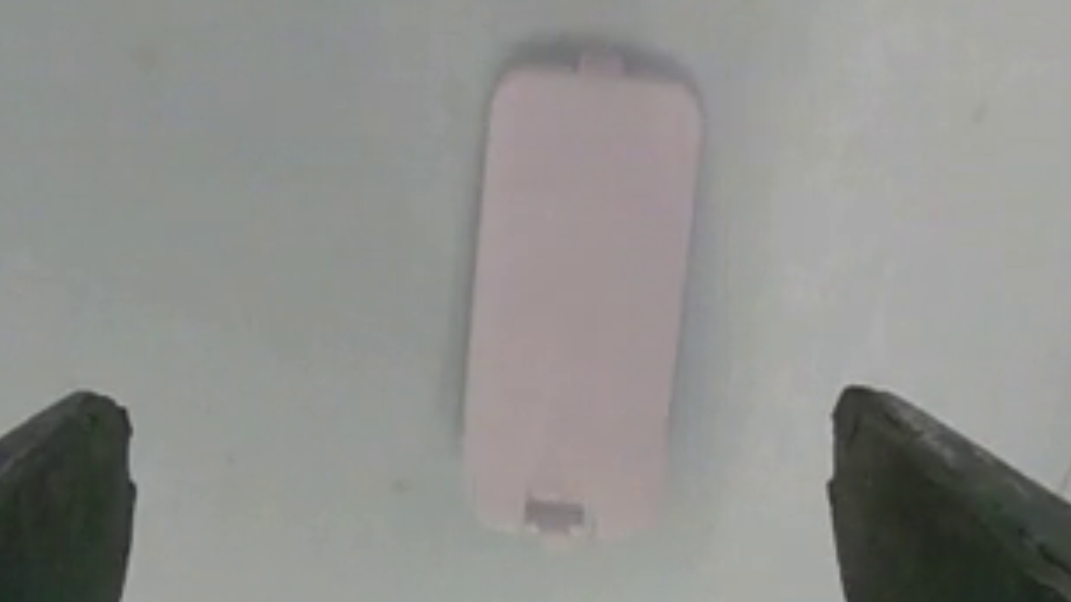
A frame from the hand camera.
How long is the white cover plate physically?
approx. 6.7 cm
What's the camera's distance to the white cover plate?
approx. 19.9 cm
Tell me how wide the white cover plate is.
approx. 2.8 cm
